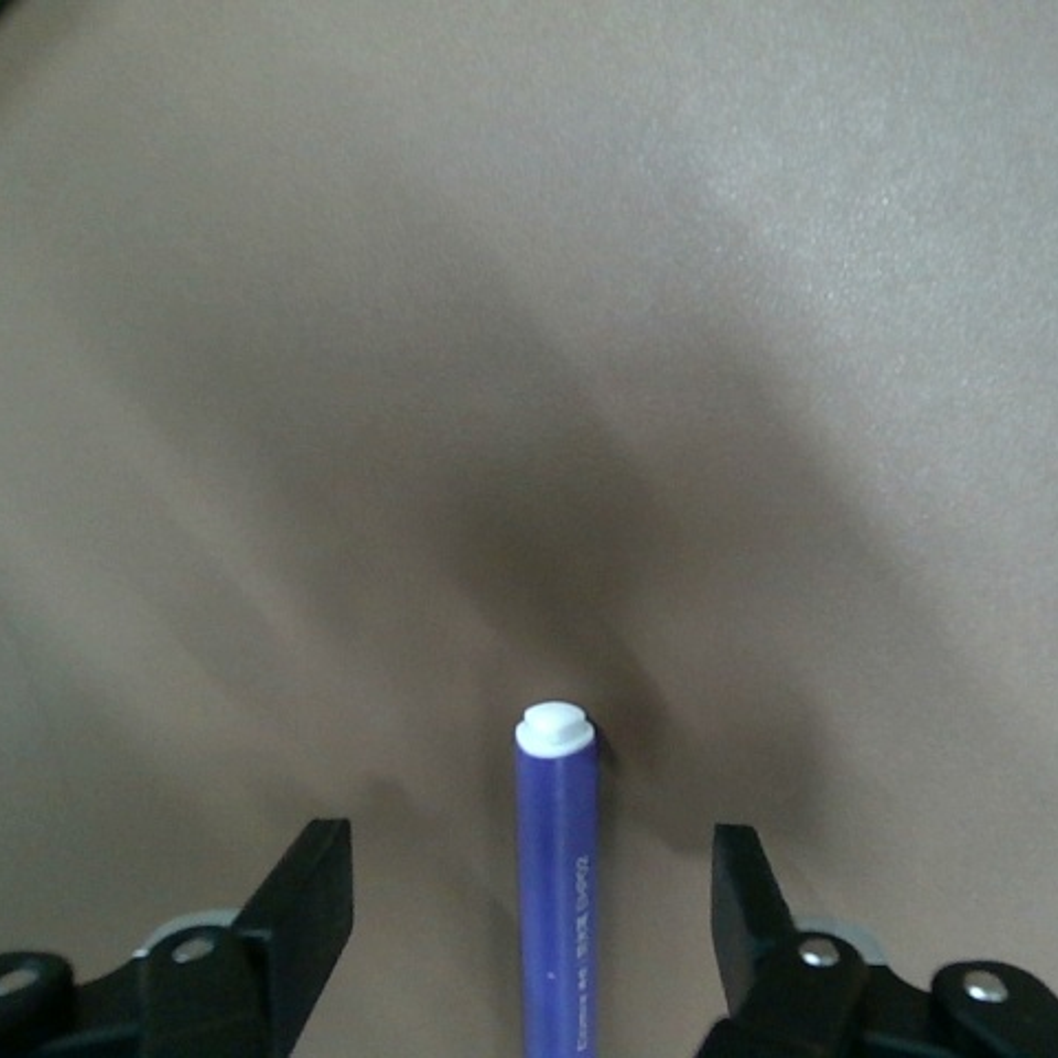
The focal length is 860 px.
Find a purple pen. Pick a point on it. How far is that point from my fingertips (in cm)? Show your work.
Where the fingertips would meet: at (530, 861), depth ≈ 16.4 cm
Purple pen: at (556, 739), depth ≈ 16.1 cm
Forward = object depth − fingertip depth = 16.1 − 16.4 = -0.3 cm
Right of the fingertips ≈ 0.5 cm
Down from the fingertips ≈ -2.5 cm
Total distance = √(forward² + right² + down²) = √((-0.3)² + 0.5² + (-2.5)²) = 2.6 cm
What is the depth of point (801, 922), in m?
0.169
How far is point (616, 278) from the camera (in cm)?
14.8
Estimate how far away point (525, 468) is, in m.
0.158
